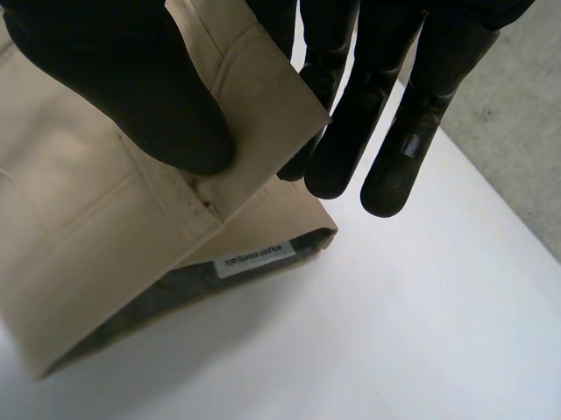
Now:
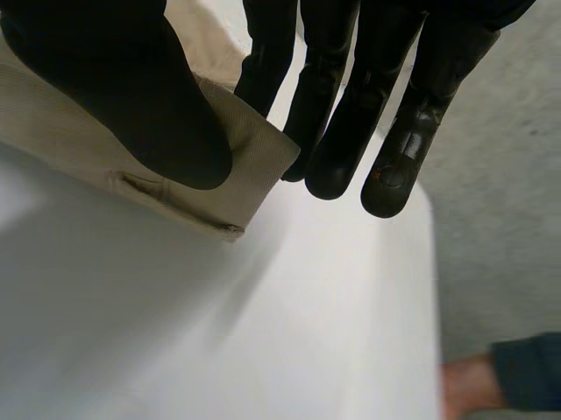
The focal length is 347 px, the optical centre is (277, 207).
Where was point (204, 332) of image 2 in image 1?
out of view
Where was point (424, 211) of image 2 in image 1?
out of view
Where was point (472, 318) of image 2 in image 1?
out of view
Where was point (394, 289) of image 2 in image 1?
out of view
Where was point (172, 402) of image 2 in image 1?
out of view
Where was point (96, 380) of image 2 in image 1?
out of view
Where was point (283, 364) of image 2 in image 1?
out of view
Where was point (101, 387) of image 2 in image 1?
out of view
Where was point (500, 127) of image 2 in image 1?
out of view
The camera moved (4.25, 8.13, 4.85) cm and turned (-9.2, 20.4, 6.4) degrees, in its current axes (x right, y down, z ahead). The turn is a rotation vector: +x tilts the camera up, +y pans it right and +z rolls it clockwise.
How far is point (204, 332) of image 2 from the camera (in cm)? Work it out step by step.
Match in image 1: out of view, so can't triangulate
Depth by eye: about 20.1 cm
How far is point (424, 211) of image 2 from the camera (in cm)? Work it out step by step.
Match in image 1: out of view, so can't triangulate
Depth by eye: about 63.2 cm
